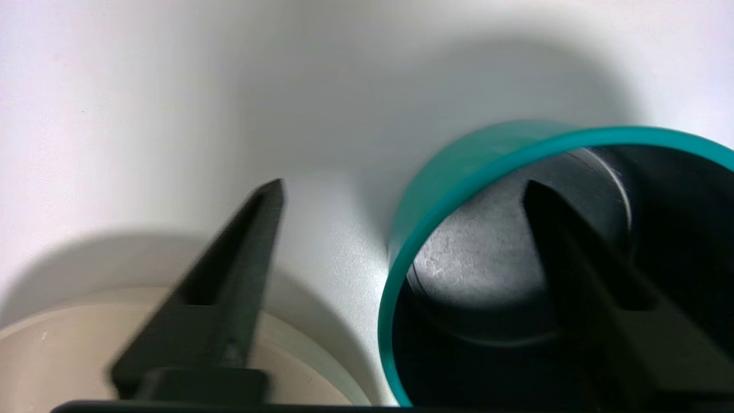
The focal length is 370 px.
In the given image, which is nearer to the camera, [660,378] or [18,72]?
[660,378]

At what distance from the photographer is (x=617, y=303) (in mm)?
84

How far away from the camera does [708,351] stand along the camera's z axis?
6.9cm

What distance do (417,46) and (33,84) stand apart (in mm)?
160

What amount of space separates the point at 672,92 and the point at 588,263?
0.362 ft

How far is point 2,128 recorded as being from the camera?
0.522ft

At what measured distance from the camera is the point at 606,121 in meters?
0.157

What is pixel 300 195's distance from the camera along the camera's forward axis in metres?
0.166

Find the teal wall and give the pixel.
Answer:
[436, 189]

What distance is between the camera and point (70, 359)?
0.187 meters

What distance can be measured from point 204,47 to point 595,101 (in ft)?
0.531

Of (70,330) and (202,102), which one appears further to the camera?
(70,330)

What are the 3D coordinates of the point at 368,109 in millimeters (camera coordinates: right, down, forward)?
(-1, -43, 157)

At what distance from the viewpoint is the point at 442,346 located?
16.5cm

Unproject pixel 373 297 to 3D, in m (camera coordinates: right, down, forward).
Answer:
(0.002, 0.042, 0.180)

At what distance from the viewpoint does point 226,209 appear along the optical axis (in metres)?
0.168

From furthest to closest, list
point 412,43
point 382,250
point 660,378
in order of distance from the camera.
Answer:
point 382,250
point 412,43
point 660,378

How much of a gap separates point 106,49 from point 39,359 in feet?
0.507
